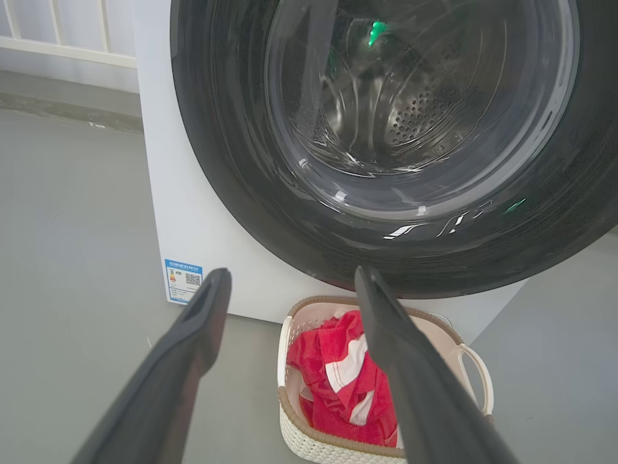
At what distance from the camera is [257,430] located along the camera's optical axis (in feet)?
1.554

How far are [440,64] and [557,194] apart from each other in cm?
19.2

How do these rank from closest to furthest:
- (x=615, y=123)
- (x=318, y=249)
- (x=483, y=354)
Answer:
(x=615, y=123) → (x=318, y=249) → (x=483, y=354)

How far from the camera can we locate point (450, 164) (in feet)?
1.355

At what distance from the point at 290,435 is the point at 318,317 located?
6.75 inches

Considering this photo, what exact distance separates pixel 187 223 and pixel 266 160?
183 millimetres

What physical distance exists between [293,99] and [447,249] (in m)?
0.274

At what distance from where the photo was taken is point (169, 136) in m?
0.399

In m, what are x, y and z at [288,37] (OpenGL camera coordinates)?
(-0.024, 0.219, -0.347)

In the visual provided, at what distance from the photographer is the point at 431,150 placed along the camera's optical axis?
0.413 metres

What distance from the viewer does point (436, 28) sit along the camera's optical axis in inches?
13.00

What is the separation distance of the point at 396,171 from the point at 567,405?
56.4 cm

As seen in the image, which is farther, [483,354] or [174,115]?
[483,354]

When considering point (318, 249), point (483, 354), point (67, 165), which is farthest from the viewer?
point (67, 165)

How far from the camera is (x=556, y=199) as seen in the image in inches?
13.99

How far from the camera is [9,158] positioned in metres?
0.896

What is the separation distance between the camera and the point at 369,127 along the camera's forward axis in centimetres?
41.1

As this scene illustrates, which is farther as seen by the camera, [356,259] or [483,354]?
[483,354]

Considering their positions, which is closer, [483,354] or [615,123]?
[615,123]

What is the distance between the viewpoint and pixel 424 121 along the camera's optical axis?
396 millimetres

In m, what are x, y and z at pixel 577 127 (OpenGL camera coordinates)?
(0.271, 0.105, -0.321)

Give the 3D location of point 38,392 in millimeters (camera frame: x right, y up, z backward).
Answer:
(-414, -246, -452)

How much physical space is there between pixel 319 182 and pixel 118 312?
0.463 metres
